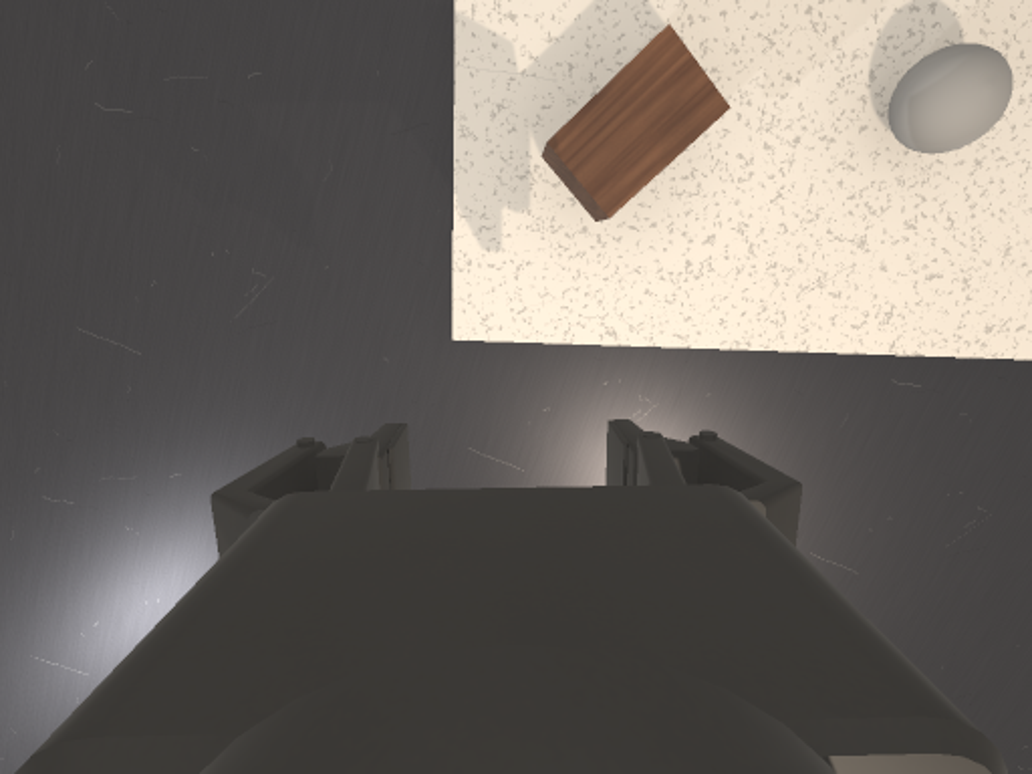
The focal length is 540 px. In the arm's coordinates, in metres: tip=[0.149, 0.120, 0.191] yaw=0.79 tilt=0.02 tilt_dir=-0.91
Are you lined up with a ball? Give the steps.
Ball: at (950, 97)
Where the gripper would land: (507, 375)
Gap right in the image ≈ 0.170 m
Gap up in the image ≈ 0.116 m
Image right, in the arm's axes = (cos(yaw), sin(yaw)) = (cos(0.79), sin(0.79)) = (0.704, 0.710)
Image up, in the arm's axes = (-sin(yaw), cos(yaw)) = (-0.710, 0.704)
Move = gap right × image right + gap up × image up = 0.170 × (0.704, 0.710) + 0.116 × (-0.710, 0.704) = (0.037, 0.202) m
New position = tip + move = (0.149, 0.120) + (0.037, 0.202) = (0.186, 0.322) m
Length of the move = √(0.037² + 0.202²) = 0.205 m
Lined up (within 0.02 m)? 0.205 ≥ 0.02, so no
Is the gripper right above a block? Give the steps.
Block: at (635, 125)
Where the gripper would land: (507, 375)
Gap right in the image ≈ 0.050 m
Gap up in the image ≈ 0.107 m
Image right, in the arm's axes = (cos(yaw), sin(yaw)) = (cos(0.79), sin(0.79)) = (0.704, 0.710)
Image up, in the arm's axes = (-sin(yaw), cos(yaw)) = (-0.710, 0.704)
Move = gap right × image right + gap up × image up = 0.050 × (0.704, 0.710) + 0.107 × (-0.710, 0.704) = (-0.041, 0.111) m
New position = tip + move = (0.149, 0.120) + (-0.041, 0.111) = (0.108, 0.231) m
Length of the move = √((-0.041)² + 0.111²) = 0.118 m
Lined up (within 0.02 m)? 0.118 ≥ 0.02, so no
